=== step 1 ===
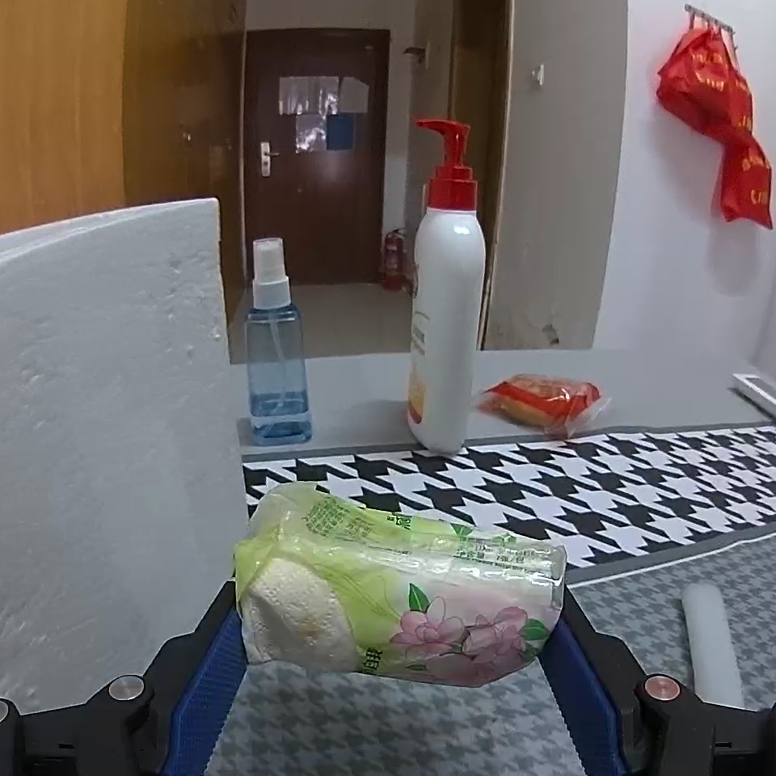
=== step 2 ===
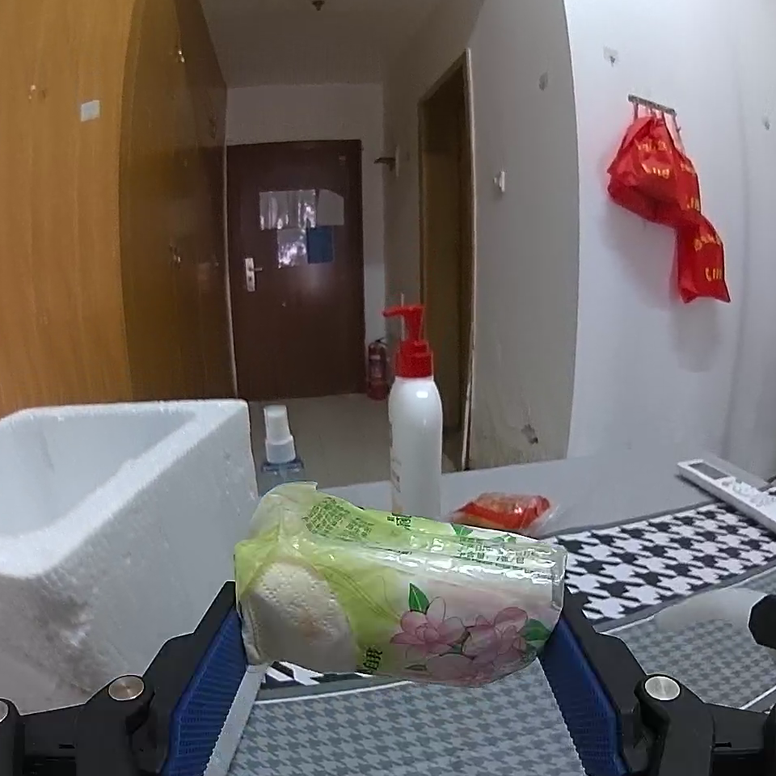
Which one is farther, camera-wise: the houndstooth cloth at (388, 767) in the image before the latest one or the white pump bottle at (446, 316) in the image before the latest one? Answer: the white pump bottle
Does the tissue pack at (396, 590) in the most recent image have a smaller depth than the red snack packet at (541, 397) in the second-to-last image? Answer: yes
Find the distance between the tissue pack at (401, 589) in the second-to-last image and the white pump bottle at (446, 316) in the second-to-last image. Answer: 0.197 m
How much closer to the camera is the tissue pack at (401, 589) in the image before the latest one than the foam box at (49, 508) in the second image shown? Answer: 0.158 m
